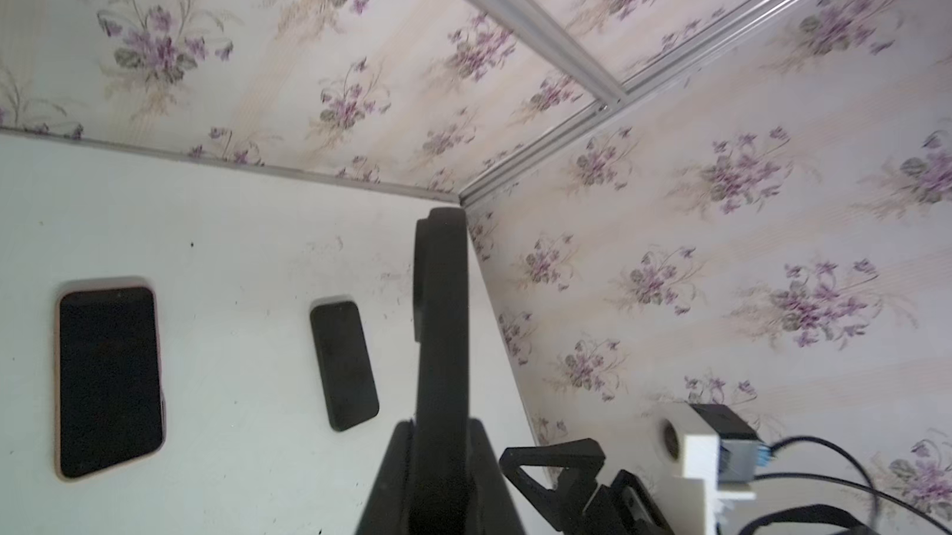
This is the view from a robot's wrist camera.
Q: Suppose the robot picks up the flat black rectangle, then the pink-rimmed phone. Which way does its hand move between the picks, left or right?
A: left
Q: To crop the pink-rimmed phone out of this picture while leaving the flat black rectangle in, which edge, left or right, should the crop come from?
A: left
Q: Comparing closeness to the camera, which of these claims is a mistake: the flat black rectangle is nearer or the pink-rimmed phone is nearer?
A: the flat black rectangle is nearer
Q: Would a stick that only spans the distance from the camera to the pink-rimmed phone be long enough to touch the flat black rectangle from the camera?
A: no
